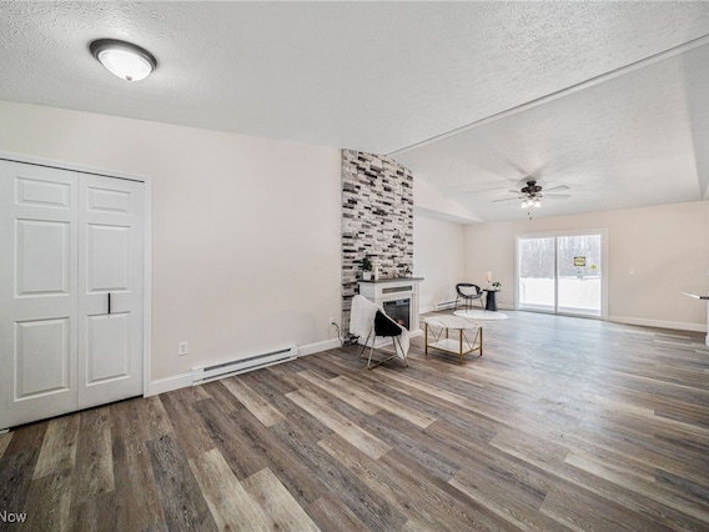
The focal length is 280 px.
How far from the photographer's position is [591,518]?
144cm

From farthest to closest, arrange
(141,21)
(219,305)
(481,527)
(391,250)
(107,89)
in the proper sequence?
(391,250) > (219,305) > (107,89) > (141,21) > (481,527)

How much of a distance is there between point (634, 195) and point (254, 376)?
7.37 m

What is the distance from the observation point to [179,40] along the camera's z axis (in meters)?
1.88

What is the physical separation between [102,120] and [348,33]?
2418 mm

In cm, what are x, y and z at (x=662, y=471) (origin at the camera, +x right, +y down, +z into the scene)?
(193, 129, 176)

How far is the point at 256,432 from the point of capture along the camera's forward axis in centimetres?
225

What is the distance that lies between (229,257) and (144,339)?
1145 millimetres

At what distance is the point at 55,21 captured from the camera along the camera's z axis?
1.68 m

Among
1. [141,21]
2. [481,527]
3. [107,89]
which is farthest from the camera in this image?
[107,89]

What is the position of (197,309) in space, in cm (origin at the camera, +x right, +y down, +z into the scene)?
(-172, 47, 313)

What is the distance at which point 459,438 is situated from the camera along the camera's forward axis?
2.12 m

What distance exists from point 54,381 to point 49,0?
9.07ft

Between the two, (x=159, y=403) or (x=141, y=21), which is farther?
(x=159, y=403)

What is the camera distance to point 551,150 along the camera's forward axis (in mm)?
4166

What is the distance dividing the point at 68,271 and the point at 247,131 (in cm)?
222

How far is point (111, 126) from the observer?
269 centimetres

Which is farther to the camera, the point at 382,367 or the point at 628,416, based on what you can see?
the point at 382,367

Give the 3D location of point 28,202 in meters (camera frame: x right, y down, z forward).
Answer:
(-2.70, -0.52, 2.37)

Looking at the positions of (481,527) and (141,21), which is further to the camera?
(141,21)

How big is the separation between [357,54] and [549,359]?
4195mm

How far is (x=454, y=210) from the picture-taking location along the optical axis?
695 centimetres

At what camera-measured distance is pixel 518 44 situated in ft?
6.79
